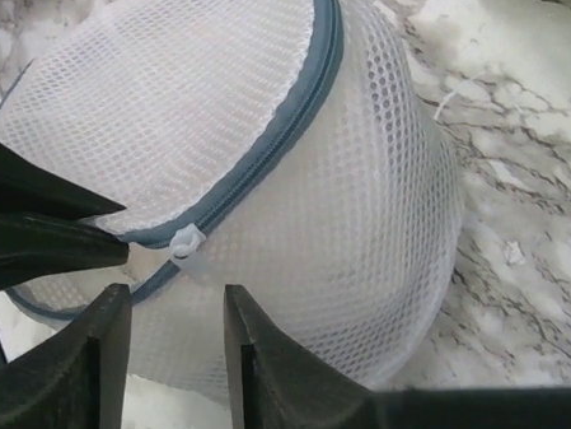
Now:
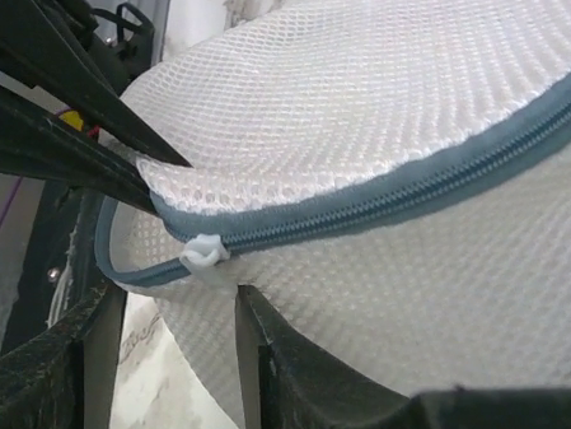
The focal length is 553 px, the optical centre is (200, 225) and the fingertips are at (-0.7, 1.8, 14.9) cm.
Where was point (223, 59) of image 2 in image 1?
[34, 122]
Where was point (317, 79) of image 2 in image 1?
[132, 97]
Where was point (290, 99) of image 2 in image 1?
[129, 122]
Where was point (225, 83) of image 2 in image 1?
[60, 139]
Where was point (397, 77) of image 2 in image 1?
[190, 65]
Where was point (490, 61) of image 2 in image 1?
[246, 26]
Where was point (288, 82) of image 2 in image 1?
[111, 111]
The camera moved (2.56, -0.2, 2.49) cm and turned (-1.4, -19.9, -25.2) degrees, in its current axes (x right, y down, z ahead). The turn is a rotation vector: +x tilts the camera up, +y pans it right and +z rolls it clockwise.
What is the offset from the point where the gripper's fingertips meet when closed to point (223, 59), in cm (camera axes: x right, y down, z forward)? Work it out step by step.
In image 1: (34, 122)
Lens distortion: small
With the camera's turn undone = (34, 122) rotated by (1.4, 19.9, 25.2) degrees = (285, 93)
Shift in x = 285 - 223 = 62 px
Pixels from centre = 285 - 200 = 85 px
Depth = (focal length * move right - pixels from centre * move ahead) / shift = (553 * 2.56 - 85 * 2.49) / 62 = (1415.68 - 211.65) / 62 = 1204.03 / 62 = 19.4 cm
Right of the camera = (x - centre x) * depth / focal length = (223 - 200) * 19.4 / 553 = 0.8 cm
Down from the camera = (y - centre y) * depth / focal length = (59 - 225) * 19.4 / 553 = -5.8 cm
Offset = (right, down, depth) - fingertips = (0.8, -5.8, 19.4) - (-0.7, 1.8, 14.9) = (1.5, -7.6, 4.5) cm
Between the fingers? no
